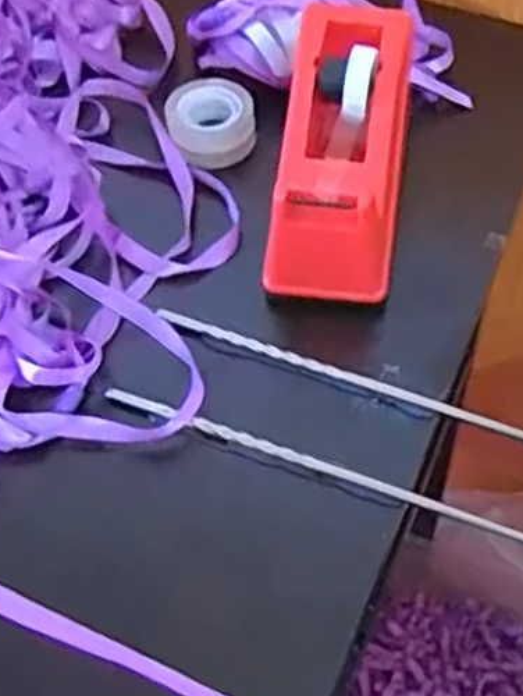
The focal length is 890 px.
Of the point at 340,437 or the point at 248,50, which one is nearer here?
the point at 340,437

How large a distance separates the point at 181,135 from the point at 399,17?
13.5 centimetres

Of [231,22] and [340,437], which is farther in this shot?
[231,22]

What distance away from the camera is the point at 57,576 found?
39.4cm

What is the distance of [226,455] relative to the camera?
1.330 feet

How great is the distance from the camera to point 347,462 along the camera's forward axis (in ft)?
1.319

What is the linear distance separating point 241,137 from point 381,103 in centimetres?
9.9

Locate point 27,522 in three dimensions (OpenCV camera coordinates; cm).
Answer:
(-10.2, 7.8, 40.8)

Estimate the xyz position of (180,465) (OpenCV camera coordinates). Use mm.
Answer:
(-36, 54, 410)

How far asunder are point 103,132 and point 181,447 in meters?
0.216

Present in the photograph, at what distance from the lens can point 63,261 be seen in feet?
1.547

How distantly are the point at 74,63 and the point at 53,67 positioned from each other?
0.048 feet

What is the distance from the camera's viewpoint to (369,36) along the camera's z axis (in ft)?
1.526

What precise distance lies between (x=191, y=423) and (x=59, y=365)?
0.073 meters

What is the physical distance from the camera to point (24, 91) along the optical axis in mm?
525

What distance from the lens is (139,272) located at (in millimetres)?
476

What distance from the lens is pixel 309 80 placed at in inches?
17.78

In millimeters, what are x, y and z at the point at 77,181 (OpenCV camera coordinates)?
(-96, -88, 496)

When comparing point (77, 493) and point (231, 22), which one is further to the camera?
point (231, 22)

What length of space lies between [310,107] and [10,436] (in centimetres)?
21.1

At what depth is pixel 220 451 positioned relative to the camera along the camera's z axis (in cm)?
40.8
